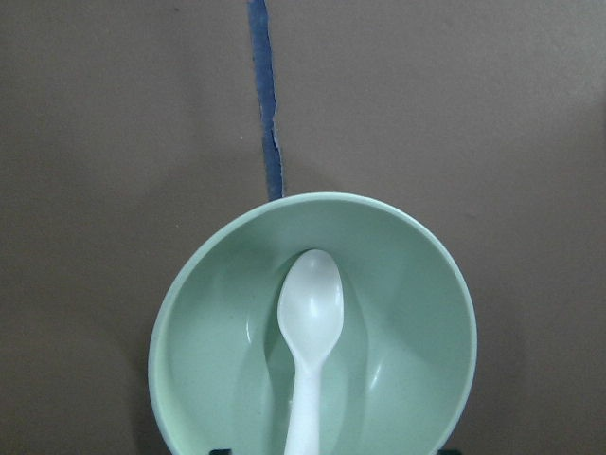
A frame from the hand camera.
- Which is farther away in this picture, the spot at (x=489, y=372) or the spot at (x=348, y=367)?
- the spot at (x=489, y=372)
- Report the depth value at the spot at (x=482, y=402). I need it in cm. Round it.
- 27 cm
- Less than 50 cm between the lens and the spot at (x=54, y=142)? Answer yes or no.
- yes
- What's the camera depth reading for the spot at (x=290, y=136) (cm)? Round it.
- 23 cm
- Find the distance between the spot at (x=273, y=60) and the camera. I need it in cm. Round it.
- 23 cm
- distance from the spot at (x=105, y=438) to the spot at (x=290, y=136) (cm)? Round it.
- 18 cm
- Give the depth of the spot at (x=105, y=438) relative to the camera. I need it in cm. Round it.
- 22 cm
